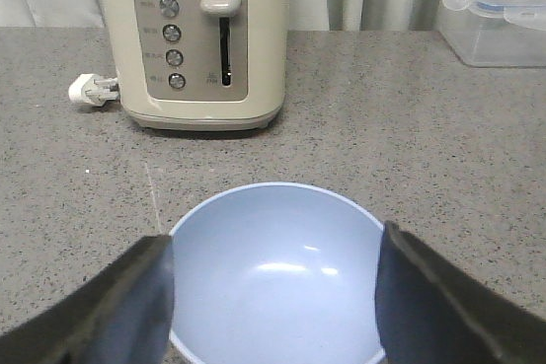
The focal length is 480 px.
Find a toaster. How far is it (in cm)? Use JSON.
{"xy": [193, 31], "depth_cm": 37.1}
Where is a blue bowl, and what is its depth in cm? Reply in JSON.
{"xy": [278, 292], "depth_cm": 30.7}
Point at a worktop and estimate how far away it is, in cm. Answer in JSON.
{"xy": [471, 154], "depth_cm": 43.2}
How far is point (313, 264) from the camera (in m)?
0.32
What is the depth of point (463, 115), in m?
0.48
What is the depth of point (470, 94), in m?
0.52
